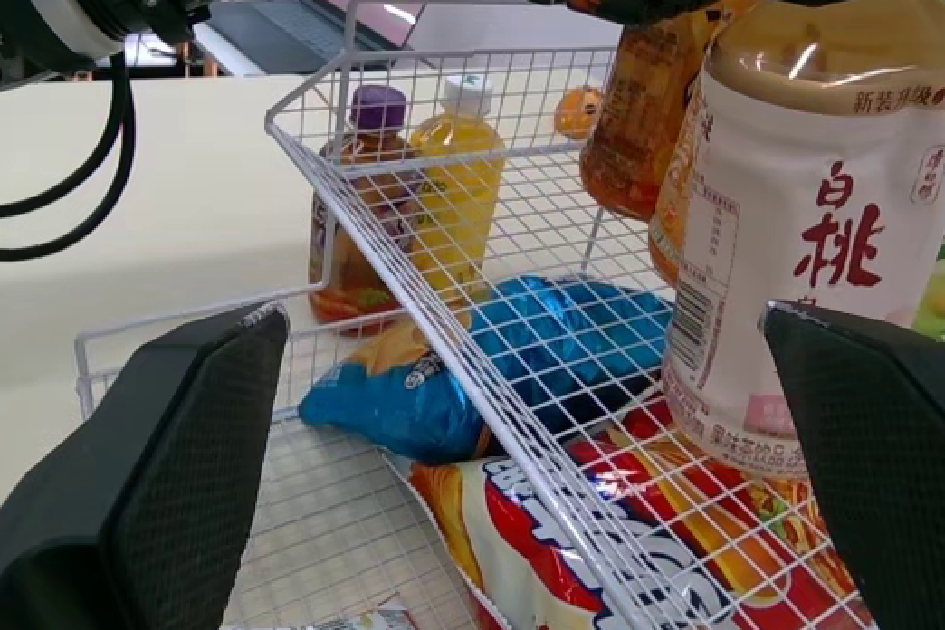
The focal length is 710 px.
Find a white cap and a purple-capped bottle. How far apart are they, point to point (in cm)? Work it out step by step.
White cap: at (466, 96), depth ≈ 40.5 cm
Purple-capped bottle: at (353, 292), depth ≈ 41.2 cm
Offset in the image plane ≈ 12.9 cm
Depth offset = 41.2 - 40.5 = 0.7 cm
Distance = sqrt(offset in the image plane^2 + depth offset^2) = sqrt(12.9^2 + 0.7^2) = 12.9 cm
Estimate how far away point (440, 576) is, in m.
0.31
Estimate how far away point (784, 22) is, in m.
0.16
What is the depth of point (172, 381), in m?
0.07
